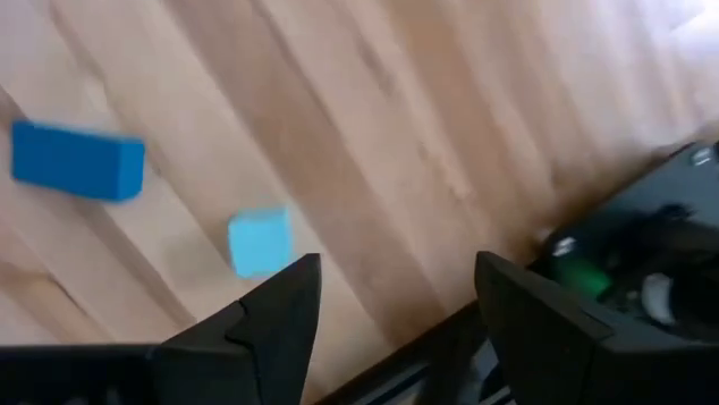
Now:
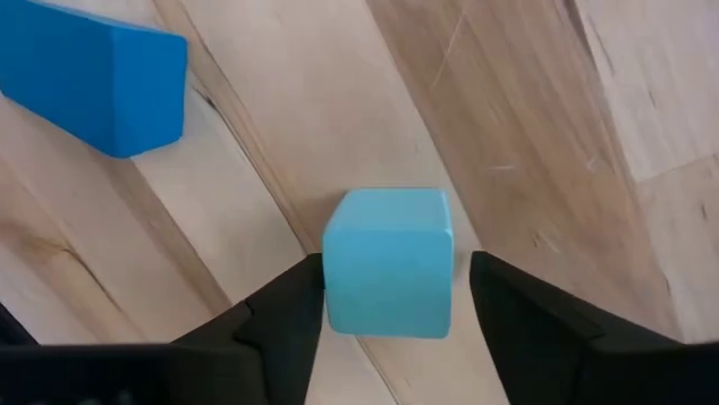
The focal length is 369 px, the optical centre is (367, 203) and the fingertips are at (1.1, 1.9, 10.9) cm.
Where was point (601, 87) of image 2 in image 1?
[349, 147]
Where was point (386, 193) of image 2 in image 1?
[257, 209]
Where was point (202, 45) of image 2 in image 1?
[153, 143]
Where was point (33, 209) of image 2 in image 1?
[20, 251]
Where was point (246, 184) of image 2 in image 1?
[179, 215]
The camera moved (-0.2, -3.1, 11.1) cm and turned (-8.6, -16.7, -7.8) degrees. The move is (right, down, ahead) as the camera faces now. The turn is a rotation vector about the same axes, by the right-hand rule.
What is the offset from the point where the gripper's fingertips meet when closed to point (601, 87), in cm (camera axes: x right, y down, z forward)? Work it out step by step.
Match in image 1: (349, 147)
Lens distortion: small
Corrected for the turn = (349, 147) rotated by (8.6, 16.7, 7.8) degrees = (472, 91)
Shift in x = 472 - 601 = -129 px
Pixels from centre = 472 - 367 = 105 px
Depth = (focal length · move right - pixels from centre · move ahead) / shift = (369 · (-0.2) - 105 · 11.1) / (-129) = (-73.8 - 1165.5) / (-129) = -1239.3 / (-129) = 9.6 cm
Right of the camera = (x - centre x) · depth / focal length = (601 - 367) · 9.6 / 369 = 6.1 cm
Down from the camera = (y - centre y) · depth / focal length = (87 - 203) · 9.6 / 369 = -3.0 cm
Offset = (right, down, depth) - fingertips = (6.1, -3.0, 9.6) - (1.1, 1.9, 10.9) = (5.0, -4.9, -1.3) cm
Would the fingertips close on that exact spot? no
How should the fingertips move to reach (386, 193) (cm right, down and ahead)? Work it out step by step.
Match in image 1: (257, 209)
Lens distortion: small
Corrected for the turn = (257, 209) rotated by (8.6, 16.7, 7.8) degrees = (371, 147)
Shift in y = 147 - 193 = -46 px
Pixels from centre = 147 - 203 = -56 px
Depth = (focal length · move down - pixels from centre · move ahead) / shift = (369 · (-3.1) - (-56) · 11.1) / (-46) = (-1143.9 - (-621.6)) / (-46) = -522.3 / (-46) = 11.4 cm
Right of the camera = (x - centre x) · depth / focal length = (386 - 367) · 11.4 / 369 = 0.6 cm
Down from the camera = (y - centre y) · depth / focal length = (193 - 203) · 11.4 / 369 = -0.3 cm
Offset = (right, down, depth) - fingertips = (0.6, -0.3, 11.4) - (1.1, 1.9, 10.9) = (-0.5, -2.2, 0.5) cm
Would the fingertips close on that exact spot? no
